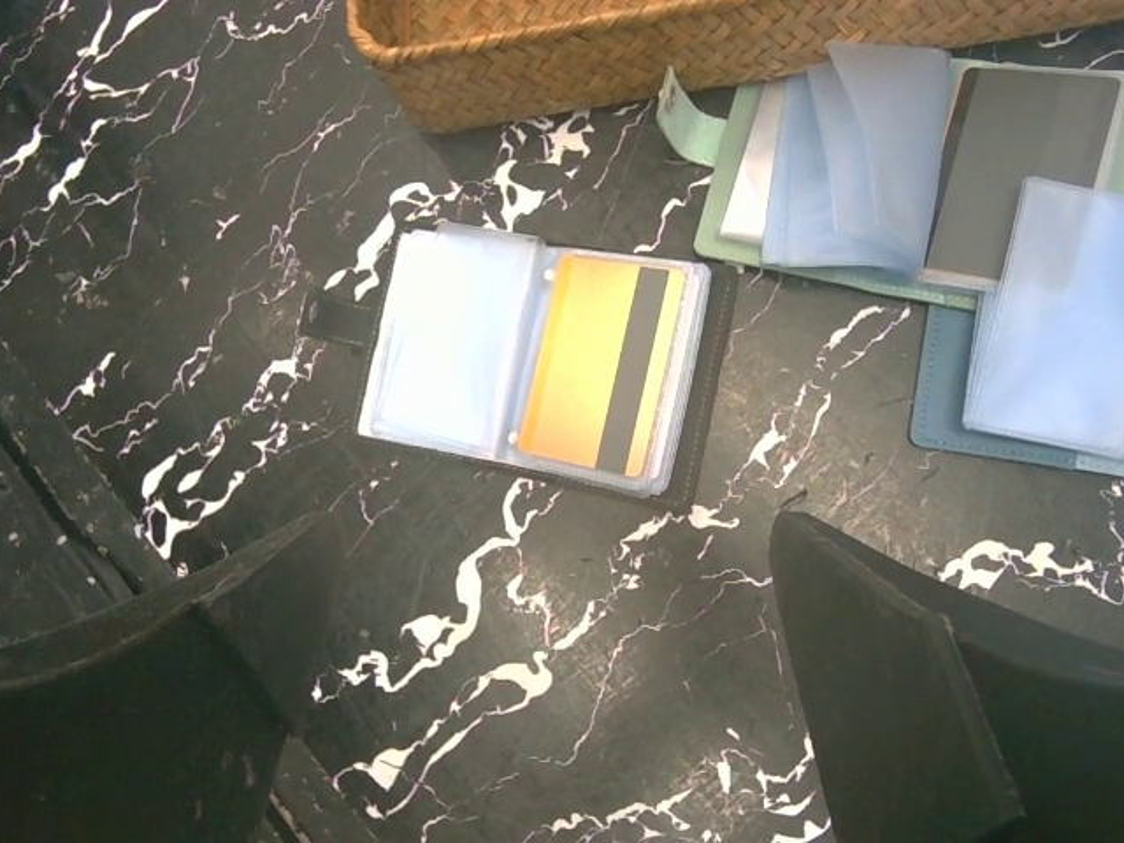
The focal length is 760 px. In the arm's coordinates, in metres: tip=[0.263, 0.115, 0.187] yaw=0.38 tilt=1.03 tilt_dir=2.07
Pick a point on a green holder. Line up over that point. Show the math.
Green holder: at (873, 167)
Going straight down, the gripper lands at: (641, 533)
Error right in the picture ≈ 0.090 m
Error up in the picture ≈ 0.125 m
Picture right, in the arm's axes = (cos(yaw), sin(yaw)) = (cos(0.38), sin(0.38)) = (0.929, 0.371)
Picture up, in the arm's axes = (-sin(yaw), cos(yaw)) = (-0.371, 0.929)
Move = error right × picture right + error up × picture up = 0.090 × (0.929, 0.371) + 0.125 × (-0.371, 0.929) = (0.037, 0.150) m
New position = tip + move = (0.263, 0.115) + (0.037, 0.150) = (0.300, 0.265) m
Distance to move = √(0.037² + 0.150²) = 0.154 m
Already lined up (within 0.02 m)? 0.154 ≥ 0.02, so no
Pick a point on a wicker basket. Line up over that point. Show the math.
Wicker basket: at (610, 60)
Going straight down, the gripper lands at: (641, 533)
Error right in the picture ≈ -0.003 m
Error up in the picture ≈ 0.184 m
Picture right, in the arm's axes = (cos(yaw), sin(yaw)) = (cos(0.38), sin(0.38)) = (0.929, 0.371)
Picture up, in the arm's axes = (-sin(yaw), cos(yaw)) = (-0.371, 0.929)
Move = error right × picture right + error up × picture up = -0.003 × (0.929, 0.371) + 0.184 × (-0.371, 0.929) = (-0.071, 0.170) m
New position = tip + move = (0.263, 0.115) + (-0.071, 0.170) = (0.192, 0.285) m
Distance to move = √((-0.071)² + 0.170²) = 0.184 m
Already lined up (within 0.02 m)? 0.184 ≥ 0.02, so no
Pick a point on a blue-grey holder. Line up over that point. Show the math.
Blue-grey holder: at (1075, 324)
Going straight down, the gripper lands at: (641, 533)
Error right in the picture ≈ 0.163 m
Error up in the picture ≈ 0.073 m
Picture right, in the arm's axes = (cos(yaw), sin(yaw)) = (cos(0.38), sin(0.38)) = (0.929, 0.371)
Picture up, in the arm's axes = (-sin(yaw), cos(yaw)) = (-0.371, 0.929)
Move = error right × picture right + error up × picture up = 0.163 × (0.929, 0.371) + 0.073 × (-0.371, 0.929) = (0.124, 0.128) m
New position = tip + move = (0.263, 0.115) + (0.124, 0.128) = (0.387, 0.243) m
Distance to move = √(0.124² + 0.128²) = 0.178 m
Already lined up (within 0.02 m)? 0.178 ≥ 0.02, so no
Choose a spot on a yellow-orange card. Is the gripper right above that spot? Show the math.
Yellow-orange card: at (594, 360)
Going straight down, the gripper lands at: (641, 533)
Error right in the picture ≈ -0.017 m
Error up in the picture ≈ 0.071 m
Picture right, in the arm's axes = (cos(yaw), sin(yaw)) = (cos(0.38), sin(0.38)) = (0.929, 0.371)
Picture up, in the arm's axes = (-sin(yaw), cos(yaw)) = (-0.371, 0.929)
Move = error right × picture right + error up × picture up = -0.017 × (0.929, 0.371) + 0.071 × (-0.371, 0.929) = (-0.042, 0.060) m
New position = tip + move = (0.263, 0.115) + (-0.042, 0.060) = (0.221, 0.175) m
Distance to move = √((-0.042)² + 0.060²) = 0.073 m
Lined up (within 0.02 m)? 0.073 ≥ 0.02, so no
